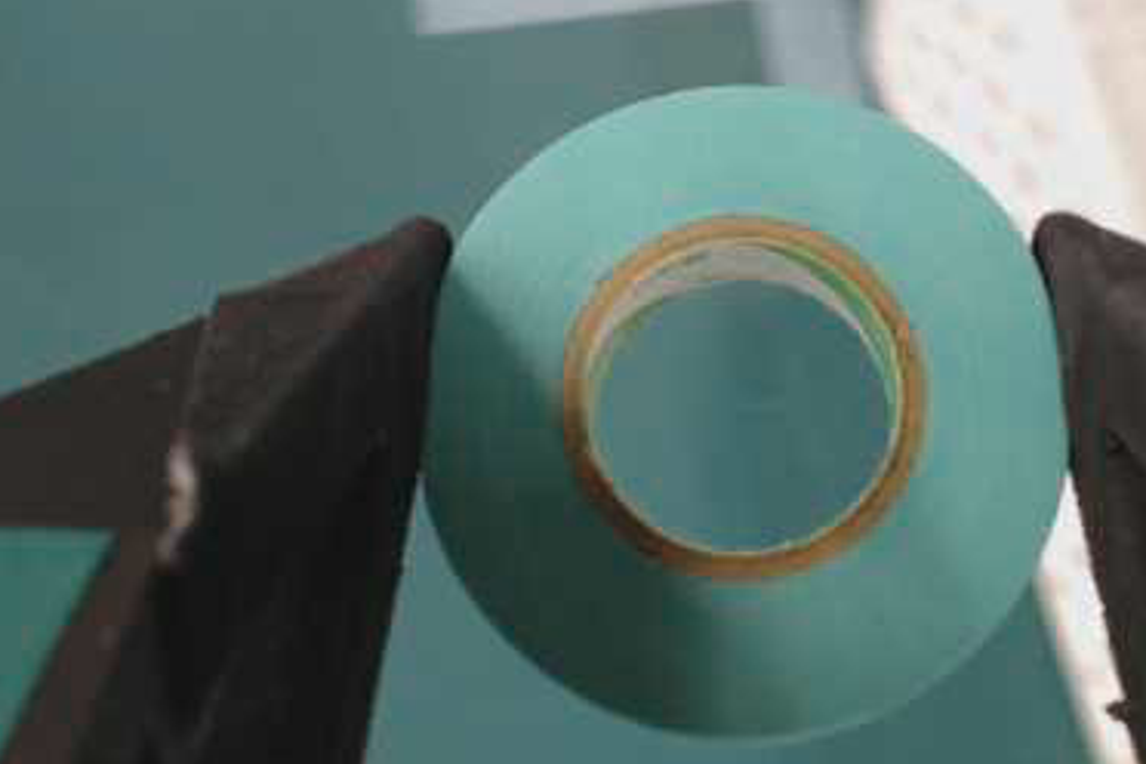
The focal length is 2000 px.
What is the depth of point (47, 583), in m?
0.084
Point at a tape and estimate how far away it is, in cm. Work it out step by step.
Position in the image: (673, 195)
Edges: (725, 735), (772, 90)
Apparent size = √((772 - 725)² + (735 - 90)²) = 647 px
Actual size ≈ 5.3 cm
Distance = focal length × actual size / apparent size = 2000 × 5.3 / 647 = 16.4 cm
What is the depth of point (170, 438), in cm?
10.2
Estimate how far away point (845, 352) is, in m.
0.376
